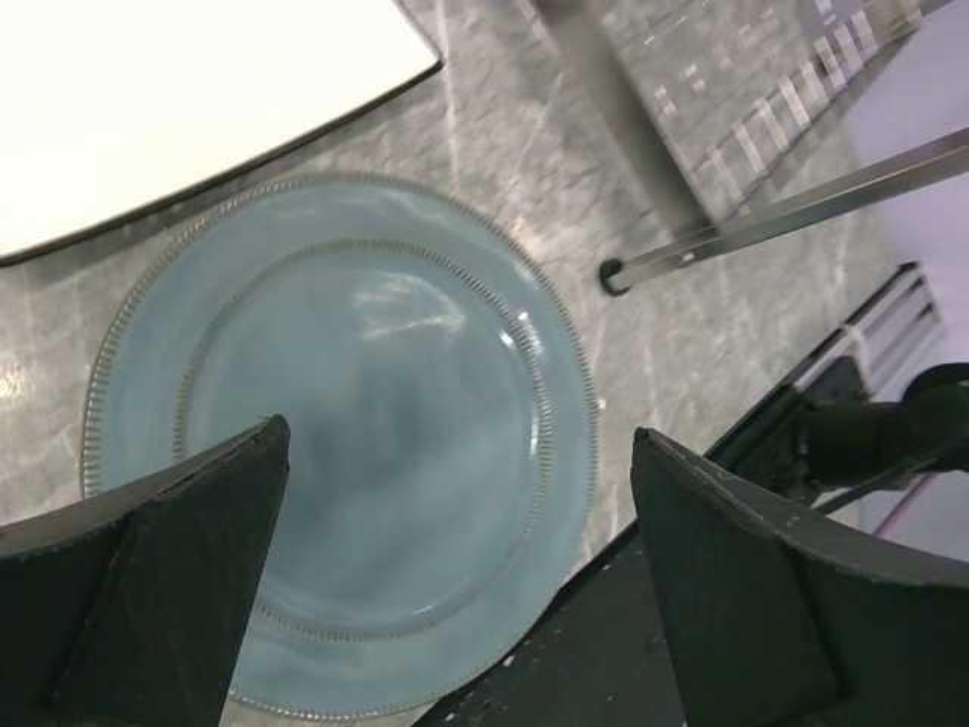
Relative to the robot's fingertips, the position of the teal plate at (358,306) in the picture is higher.
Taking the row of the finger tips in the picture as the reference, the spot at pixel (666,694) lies below it.
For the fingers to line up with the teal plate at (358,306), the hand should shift 4.9 cm to the left.
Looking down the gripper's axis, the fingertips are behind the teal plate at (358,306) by 10.2 cm.
